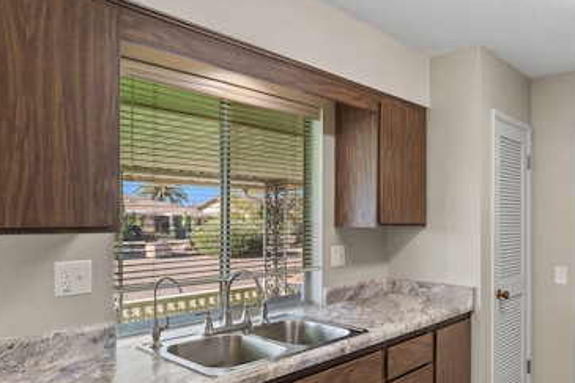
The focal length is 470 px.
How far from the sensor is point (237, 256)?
2419mm

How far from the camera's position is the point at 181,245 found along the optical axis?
2.18 metres

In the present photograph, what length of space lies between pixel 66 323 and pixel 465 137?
2362 mm

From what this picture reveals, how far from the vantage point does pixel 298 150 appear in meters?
2.75

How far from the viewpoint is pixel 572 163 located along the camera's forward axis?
3204 millimetres

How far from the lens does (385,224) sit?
2681 mm

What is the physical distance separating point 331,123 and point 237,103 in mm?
662

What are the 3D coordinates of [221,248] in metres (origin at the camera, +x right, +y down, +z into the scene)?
(-0.32, 0.29, 2.36)

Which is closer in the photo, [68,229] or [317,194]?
[68,229]

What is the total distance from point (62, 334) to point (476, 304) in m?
2.21

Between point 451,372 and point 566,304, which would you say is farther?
point 566,304

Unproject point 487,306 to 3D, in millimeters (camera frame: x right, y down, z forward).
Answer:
(1244, 712, 2755)

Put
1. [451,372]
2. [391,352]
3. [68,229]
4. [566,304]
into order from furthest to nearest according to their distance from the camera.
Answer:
1. [566,304]
2. [451,372]
3. [391,352]
4. [68,229]

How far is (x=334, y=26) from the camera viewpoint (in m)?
2.49

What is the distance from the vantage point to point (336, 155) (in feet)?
9.39

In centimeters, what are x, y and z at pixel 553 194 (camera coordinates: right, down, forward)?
(195, 2, 327)

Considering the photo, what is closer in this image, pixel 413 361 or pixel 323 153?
pixel 413 361

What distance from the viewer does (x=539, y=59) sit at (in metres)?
3.05

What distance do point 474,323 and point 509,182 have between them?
1.00 metres

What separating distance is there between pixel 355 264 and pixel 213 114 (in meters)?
1.29

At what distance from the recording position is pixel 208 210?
2312 mm

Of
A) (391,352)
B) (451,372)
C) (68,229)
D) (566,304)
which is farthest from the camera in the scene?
(566,304)

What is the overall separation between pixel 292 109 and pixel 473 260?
4.61ft
